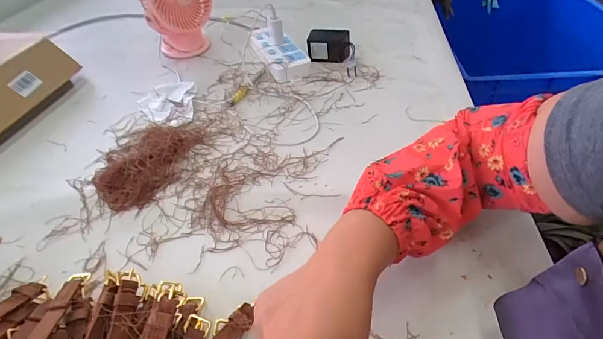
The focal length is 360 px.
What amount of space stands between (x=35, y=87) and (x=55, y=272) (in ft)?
1.207

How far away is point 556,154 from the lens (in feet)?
0.865

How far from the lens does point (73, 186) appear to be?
1.540ft

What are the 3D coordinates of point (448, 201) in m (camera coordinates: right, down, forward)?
(0.126, 0.027, 0.308)

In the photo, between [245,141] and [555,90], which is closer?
[245,141]

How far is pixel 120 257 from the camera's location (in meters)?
0.400

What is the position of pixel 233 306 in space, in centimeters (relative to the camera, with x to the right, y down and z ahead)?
(-6.6, 13.3, 34.9)

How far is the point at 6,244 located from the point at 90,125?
0.725 ft

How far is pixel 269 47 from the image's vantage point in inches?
26.67

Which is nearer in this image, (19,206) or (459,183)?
(459,183)

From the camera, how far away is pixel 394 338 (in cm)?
31.4

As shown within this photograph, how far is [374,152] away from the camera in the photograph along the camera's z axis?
491 mm

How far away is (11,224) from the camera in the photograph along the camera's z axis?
441 mm

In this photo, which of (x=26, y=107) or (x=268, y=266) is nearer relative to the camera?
(x=268, y=266)

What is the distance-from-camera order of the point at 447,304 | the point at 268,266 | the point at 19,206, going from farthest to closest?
1. the point at 19,206
2. the point at 268,266
3. the point at 447,304

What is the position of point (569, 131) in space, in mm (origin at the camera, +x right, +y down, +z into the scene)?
(190, -27, 254)

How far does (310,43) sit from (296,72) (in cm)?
7.0

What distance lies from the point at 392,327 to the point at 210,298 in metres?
0.176

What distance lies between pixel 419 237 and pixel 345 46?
45.8 cm

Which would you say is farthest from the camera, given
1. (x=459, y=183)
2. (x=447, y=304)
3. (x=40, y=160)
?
(x=40, y=160)

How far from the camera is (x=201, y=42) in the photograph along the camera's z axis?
741 millimetres

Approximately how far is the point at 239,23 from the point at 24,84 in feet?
1.446

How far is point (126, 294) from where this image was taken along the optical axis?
0.321 meters
